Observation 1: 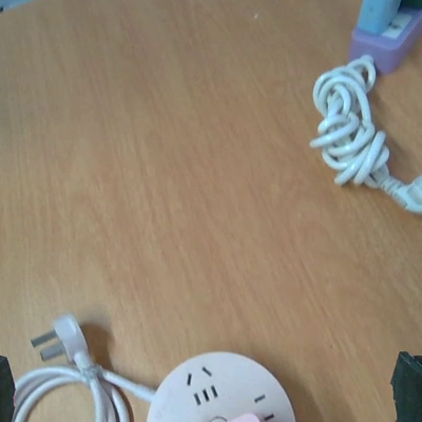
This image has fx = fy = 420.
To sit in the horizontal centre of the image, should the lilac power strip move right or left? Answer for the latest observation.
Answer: Left.
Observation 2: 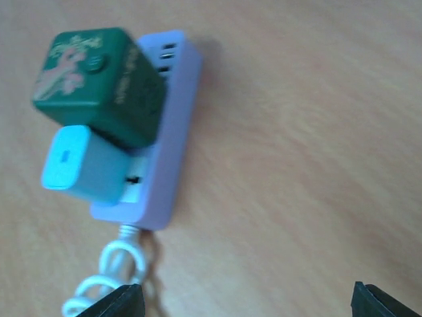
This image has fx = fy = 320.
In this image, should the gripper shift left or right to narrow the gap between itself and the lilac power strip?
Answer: Left.
